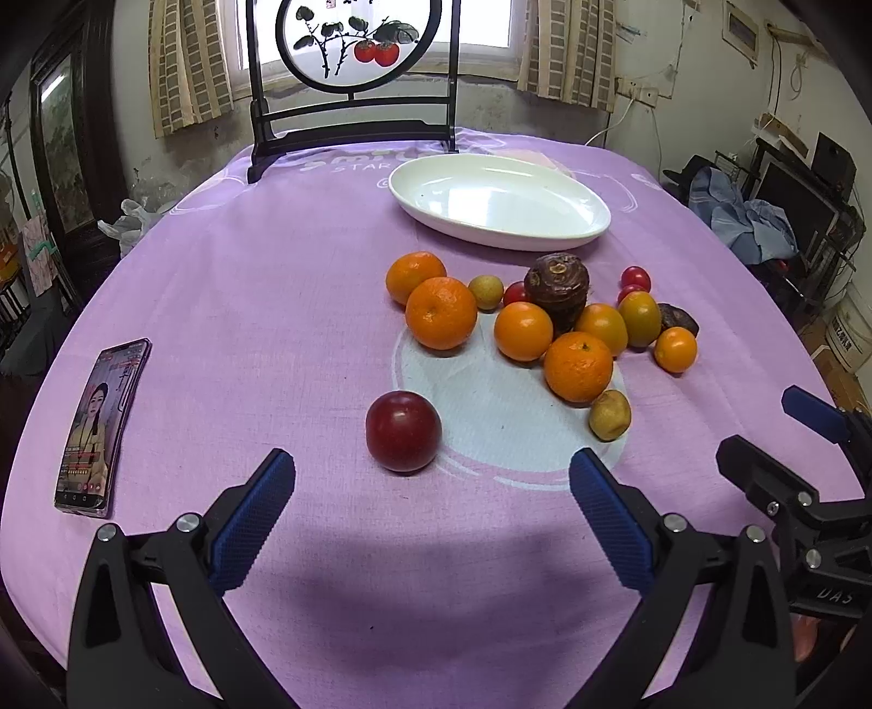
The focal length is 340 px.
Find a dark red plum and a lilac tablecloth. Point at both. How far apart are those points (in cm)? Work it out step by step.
Dark red plum: at (403, 430), depth ≈ 14.7 cm
Lilac tablecloth: at (245, 305), depth ≈ 24.6 cm
Gap across the image ≈ 16.1 cm
Depth gap = 24.6 − 14.7 = 9.9 cm
Distance = √(gap across the image² + depth gap²) = √(16.1² + 9.9²) = 18.9 cm
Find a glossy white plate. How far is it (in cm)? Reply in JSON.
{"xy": [499, 204], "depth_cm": 35.9}
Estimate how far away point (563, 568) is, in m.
0.131
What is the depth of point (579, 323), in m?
0.210
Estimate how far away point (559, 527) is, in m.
0.145
